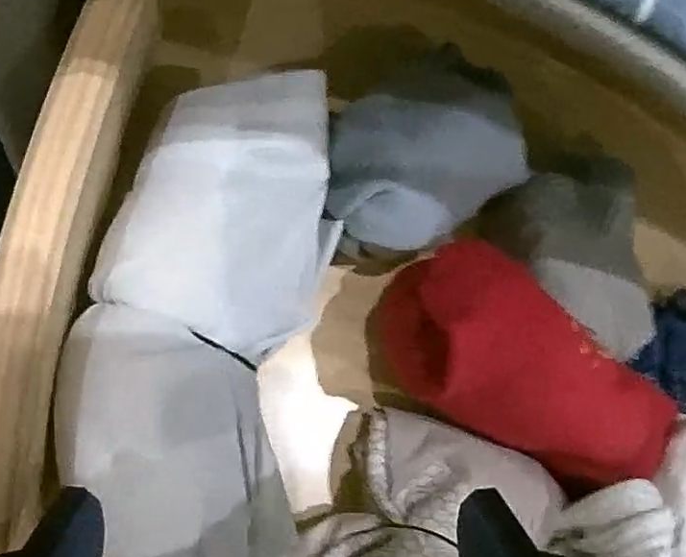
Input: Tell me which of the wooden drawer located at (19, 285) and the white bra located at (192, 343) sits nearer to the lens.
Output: The wooden drawer is nearer.
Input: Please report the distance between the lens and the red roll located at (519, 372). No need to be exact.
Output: The red roll located at (519, 372) sits about 17 cm away.
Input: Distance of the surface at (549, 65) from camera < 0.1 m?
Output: Nope
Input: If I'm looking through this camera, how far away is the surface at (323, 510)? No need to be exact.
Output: I'd say 20 cm.
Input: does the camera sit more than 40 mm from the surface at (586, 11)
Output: Yep
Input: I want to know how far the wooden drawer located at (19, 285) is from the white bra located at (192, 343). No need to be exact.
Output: Straight line: 5 cm.
